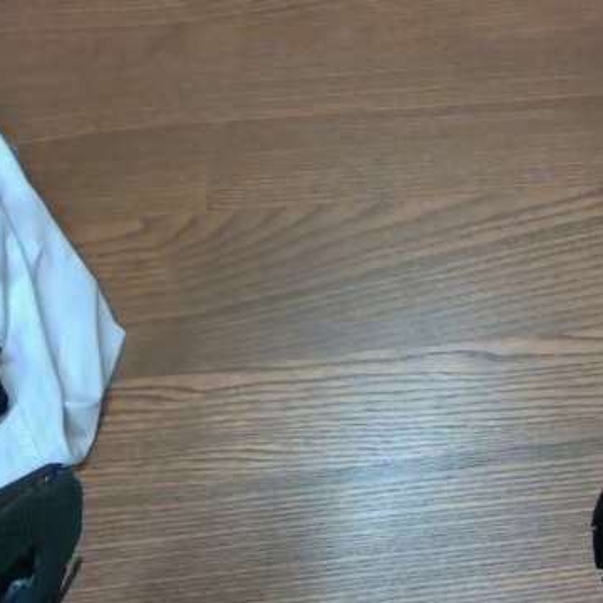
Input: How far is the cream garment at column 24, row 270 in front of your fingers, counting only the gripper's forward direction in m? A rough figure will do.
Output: 0.23
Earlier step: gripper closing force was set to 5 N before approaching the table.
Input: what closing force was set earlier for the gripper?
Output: The closing force was set to 5 N.
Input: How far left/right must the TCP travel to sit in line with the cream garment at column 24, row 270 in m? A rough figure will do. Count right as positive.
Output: -0.19
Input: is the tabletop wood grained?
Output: yes, brown wood grain
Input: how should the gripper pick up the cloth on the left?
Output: pinch a loose fold and lift gently
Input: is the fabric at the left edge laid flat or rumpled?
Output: rumpled, with creases
